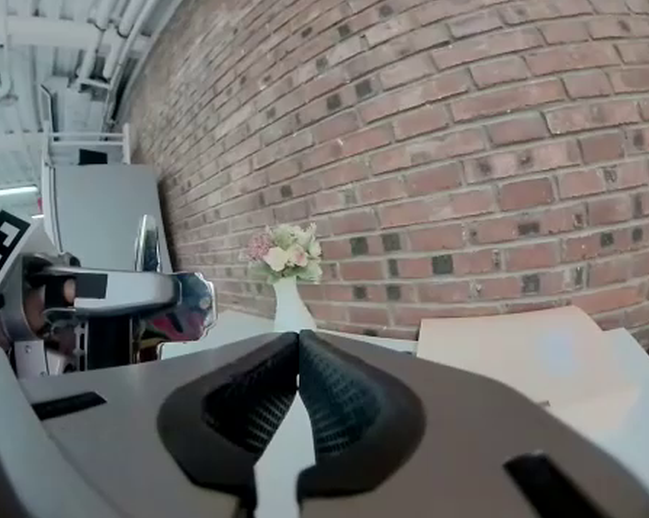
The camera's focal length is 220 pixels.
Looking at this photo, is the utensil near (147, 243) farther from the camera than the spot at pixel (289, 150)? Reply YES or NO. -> NO
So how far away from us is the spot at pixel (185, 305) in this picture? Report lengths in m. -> Maybe 0.164 metres.
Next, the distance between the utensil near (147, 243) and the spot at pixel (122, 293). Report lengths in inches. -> Looks like 2.6 inches.
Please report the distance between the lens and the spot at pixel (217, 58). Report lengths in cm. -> 59.1 centimetres from the camera.
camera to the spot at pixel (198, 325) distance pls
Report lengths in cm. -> Roughly 17.0 centimetres.
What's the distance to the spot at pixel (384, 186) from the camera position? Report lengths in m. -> Roughly 0.466 metres from the viewpoint.
